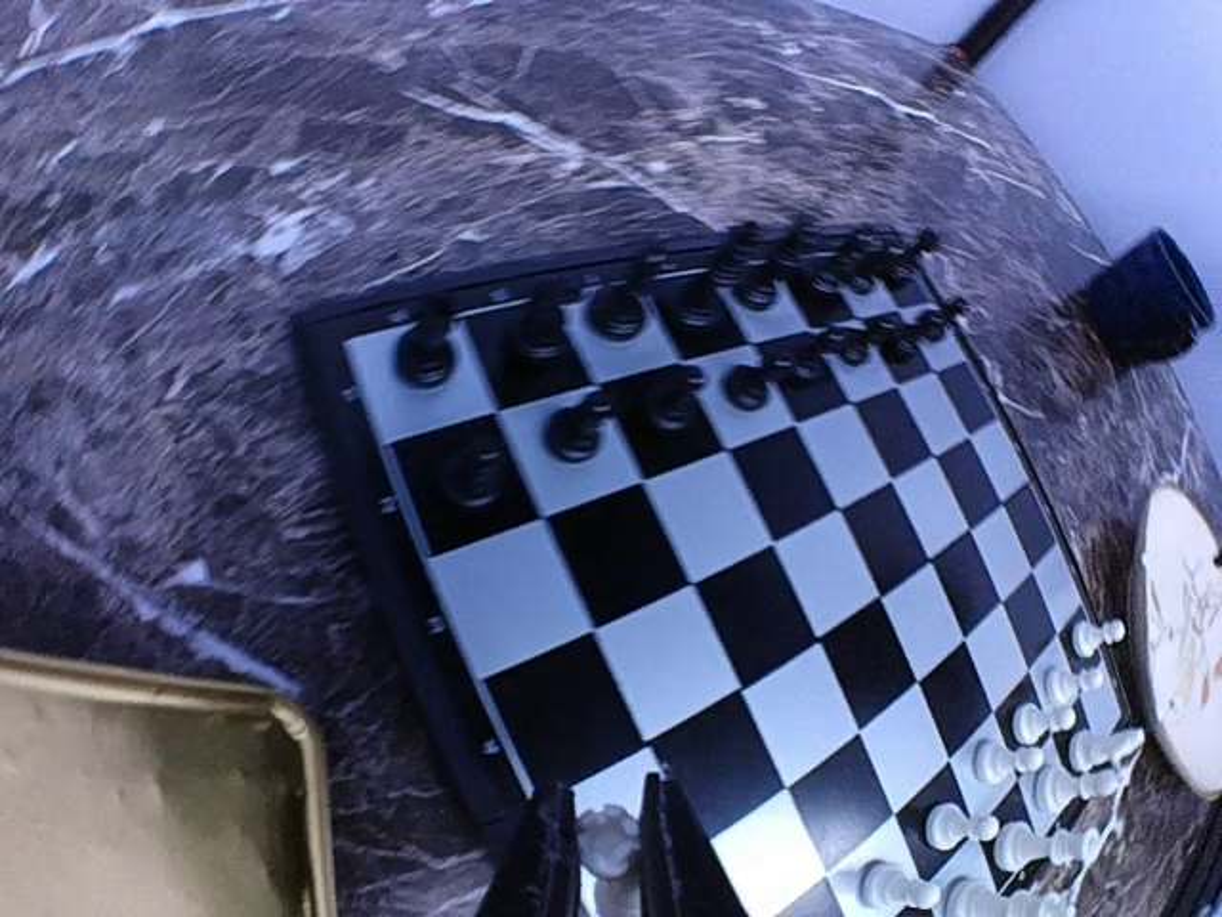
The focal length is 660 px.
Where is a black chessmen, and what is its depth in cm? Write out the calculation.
Position in the image: (575, 428)
Endpoints: (548, 448), (612, 414)
Size in the image = √((612 − 548)² + (448 − 414)²) = 72 px
Actual size ≈ 2.0 cm
Depth = focal length × actual size ÷ size in the image = 660 × 2.0 ÷ 72 = 18.3 cm
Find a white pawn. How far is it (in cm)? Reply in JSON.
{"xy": [884, 883], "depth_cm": 15.2}
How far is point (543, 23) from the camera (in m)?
0.287
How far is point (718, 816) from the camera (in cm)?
15.3
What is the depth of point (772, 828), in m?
0.156
